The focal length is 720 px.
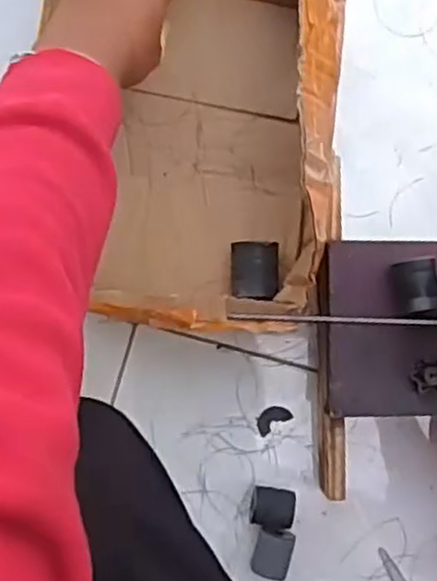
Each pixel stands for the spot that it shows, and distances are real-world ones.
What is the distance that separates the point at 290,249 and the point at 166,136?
15.9 centimetres

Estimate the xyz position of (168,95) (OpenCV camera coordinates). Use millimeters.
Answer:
(-47, -184, 667)

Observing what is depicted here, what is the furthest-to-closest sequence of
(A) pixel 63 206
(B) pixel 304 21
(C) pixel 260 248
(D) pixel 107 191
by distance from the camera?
(C) pixel 260 248 → (B) pixel 304 21 → (D) pixel 107 191 → (A) pixel 63 206

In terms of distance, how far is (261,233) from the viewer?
2.198 feet

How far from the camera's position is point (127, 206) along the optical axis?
0.667 meters

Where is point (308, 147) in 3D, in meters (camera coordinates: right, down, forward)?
(0.070, -0.112, 0.549)

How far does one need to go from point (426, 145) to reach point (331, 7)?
18.3 cm

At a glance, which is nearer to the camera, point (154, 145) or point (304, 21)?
point (304, 21)

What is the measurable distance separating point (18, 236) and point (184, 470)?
1.379 feet

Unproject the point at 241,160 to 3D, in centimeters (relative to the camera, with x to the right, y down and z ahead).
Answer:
(2.2, -12.4, 67.3)

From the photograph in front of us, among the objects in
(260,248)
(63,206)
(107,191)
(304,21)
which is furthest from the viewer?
(260,248)

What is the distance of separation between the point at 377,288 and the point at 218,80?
24.7 cm

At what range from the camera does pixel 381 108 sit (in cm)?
67.7

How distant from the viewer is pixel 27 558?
21.8 cm

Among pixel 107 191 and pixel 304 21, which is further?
pixel 304 21

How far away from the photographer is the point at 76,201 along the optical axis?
34.8 cm

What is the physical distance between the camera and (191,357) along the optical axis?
0.671m

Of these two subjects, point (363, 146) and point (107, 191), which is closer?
point (107, 191)

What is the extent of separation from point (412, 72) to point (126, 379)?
1.315ft

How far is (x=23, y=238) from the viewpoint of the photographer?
0.977ft

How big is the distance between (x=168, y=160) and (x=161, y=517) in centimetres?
36.9

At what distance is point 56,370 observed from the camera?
0.892 ft

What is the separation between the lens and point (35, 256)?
0.981 feet
